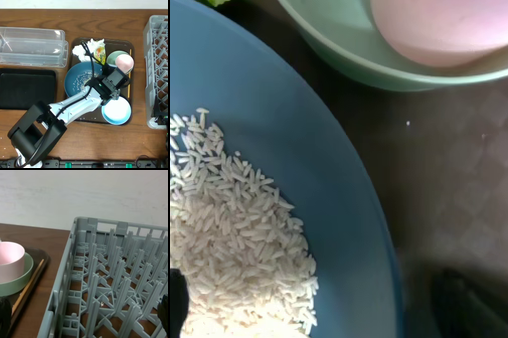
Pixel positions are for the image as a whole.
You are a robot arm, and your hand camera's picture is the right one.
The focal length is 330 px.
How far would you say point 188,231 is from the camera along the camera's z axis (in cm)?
11.9

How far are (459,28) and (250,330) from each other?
0.123 metres

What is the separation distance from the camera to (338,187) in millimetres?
103

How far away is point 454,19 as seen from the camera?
9.5 centimetres

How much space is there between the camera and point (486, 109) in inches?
5.76

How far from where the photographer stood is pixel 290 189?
0.402ft

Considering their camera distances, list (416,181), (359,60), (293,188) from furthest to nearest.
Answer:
(416,181) → (293,188) → (359,60)

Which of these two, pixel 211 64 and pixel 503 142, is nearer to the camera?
pixel 211 64

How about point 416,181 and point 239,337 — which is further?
point 416,181

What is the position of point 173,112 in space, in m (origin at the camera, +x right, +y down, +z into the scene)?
(-0.068, -0.023, 0.128)

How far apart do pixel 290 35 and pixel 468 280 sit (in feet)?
0.422

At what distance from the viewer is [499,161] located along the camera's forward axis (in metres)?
0.145

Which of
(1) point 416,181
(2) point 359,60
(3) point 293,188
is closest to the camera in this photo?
(2) point 359,60

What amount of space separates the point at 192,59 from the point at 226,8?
0.154 ft

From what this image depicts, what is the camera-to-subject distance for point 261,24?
0.463 ft

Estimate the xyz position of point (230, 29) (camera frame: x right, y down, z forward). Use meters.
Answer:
(-0.031, -0.040, 0.090)

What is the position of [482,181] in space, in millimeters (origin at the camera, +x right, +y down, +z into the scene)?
(60, 5, 144)

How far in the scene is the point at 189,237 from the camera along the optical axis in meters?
0.119

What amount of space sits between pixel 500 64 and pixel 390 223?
0.071m

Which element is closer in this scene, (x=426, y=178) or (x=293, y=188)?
(x=293, y=188)

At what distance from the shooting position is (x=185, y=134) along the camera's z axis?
127mm

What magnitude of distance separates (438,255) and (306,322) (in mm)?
61
